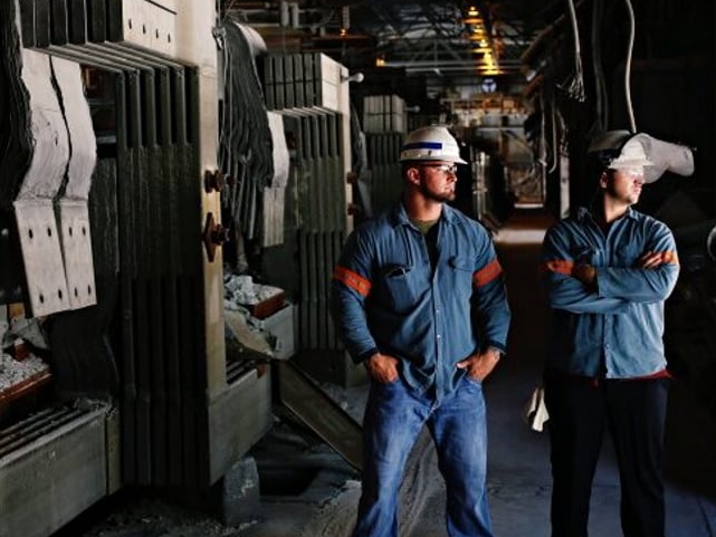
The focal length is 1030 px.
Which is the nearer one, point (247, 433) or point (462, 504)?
point (462, 504)

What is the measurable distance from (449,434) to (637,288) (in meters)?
0.96

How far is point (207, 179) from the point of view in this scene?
4.99 metres

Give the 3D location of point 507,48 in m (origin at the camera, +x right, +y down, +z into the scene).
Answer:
(3.05, -4.49, 21.20)

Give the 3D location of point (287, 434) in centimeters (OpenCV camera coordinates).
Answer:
(-51, 122, 749)

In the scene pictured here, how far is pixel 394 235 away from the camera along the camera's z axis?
415cm

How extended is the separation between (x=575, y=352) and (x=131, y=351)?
2241mm

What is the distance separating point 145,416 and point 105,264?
30.9 inches

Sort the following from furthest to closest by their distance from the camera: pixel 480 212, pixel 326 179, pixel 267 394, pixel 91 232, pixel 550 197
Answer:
pixel 550 197, pixel 480 212, pixel 326 179, pixel 267 394, pixel 91 232

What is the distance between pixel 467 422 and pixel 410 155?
110cm

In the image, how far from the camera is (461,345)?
4.14 metres

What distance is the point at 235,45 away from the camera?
6462 mm

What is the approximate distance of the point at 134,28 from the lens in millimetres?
4179

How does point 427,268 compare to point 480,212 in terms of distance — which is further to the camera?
point 480,212

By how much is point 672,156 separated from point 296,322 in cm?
388

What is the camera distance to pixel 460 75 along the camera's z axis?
83.0ft

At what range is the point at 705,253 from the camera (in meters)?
6.17

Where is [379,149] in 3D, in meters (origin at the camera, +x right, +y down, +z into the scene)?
(0.25, -1.40, 12.13)

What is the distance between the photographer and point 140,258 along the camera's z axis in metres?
5.04

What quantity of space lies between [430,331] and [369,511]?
30.5 inches

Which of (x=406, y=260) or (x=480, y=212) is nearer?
(x=406, y=260)

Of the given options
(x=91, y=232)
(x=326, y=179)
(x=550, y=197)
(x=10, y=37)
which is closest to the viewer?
(x=10, y=37)

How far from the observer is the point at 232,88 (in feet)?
21.2
